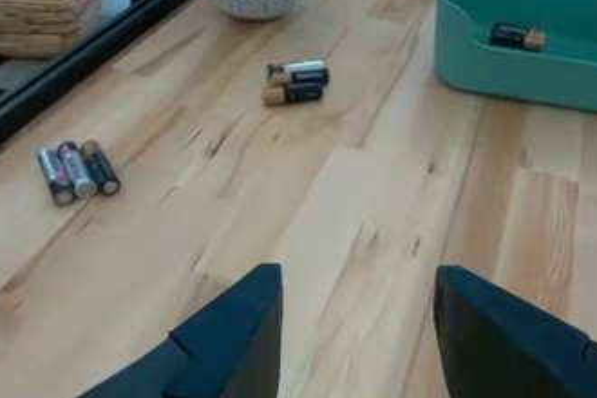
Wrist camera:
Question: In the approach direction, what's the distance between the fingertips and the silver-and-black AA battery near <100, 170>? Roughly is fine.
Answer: 0.28 metres

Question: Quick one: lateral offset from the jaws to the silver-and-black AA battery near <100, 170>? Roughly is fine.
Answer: left 0.15 metres

